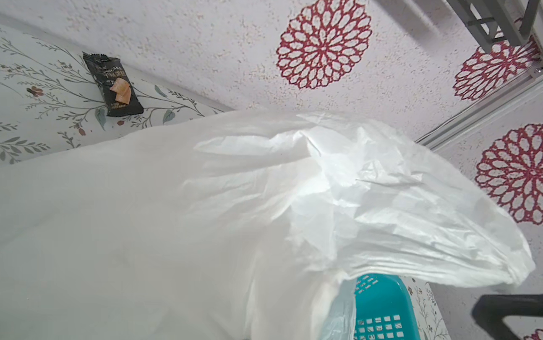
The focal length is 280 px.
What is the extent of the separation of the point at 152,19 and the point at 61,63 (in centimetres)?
14.1

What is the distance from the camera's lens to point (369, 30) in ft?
1.750

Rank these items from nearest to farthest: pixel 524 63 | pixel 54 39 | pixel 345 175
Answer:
pixel 345 175, pixel 54 39, pixel 524 63

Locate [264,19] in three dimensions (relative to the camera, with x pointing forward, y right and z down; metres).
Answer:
(0.474, -0.013, -0.225)

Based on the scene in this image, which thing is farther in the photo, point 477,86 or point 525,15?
point 477,86

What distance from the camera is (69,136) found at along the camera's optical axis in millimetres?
334

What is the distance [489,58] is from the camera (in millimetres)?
641

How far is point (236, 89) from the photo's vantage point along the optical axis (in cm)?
57.1

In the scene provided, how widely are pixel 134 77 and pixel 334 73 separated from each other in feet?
1.228

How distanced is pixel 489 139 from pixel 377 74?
0.371m

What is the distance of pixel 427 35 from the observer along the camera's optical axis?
568 mm

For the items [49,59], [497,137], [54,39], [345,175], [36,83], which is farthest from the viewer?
[497,137]

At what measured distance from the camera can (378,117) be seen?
0.729 meters

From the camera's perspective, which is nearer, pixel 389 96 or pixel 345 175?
pixel 345 175

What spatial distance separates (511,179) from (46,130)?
0.906 m

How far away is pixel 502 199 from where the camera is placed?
69.0 cm

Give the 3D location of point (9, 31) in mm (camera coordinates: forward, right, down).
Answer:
(357, -332, -163)

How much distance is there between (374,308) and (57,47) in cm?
58.6

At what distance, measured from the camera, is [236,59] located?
52.0 cm

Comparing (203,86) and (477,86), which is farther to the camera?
(477,86)

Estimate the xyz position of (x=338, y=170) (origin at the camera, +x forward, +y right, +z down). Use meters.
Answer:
(0.154, 0.036, 0.001)

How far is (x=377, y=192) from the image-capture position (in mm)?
159

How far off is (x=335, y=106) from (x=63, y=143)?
1.739 feet
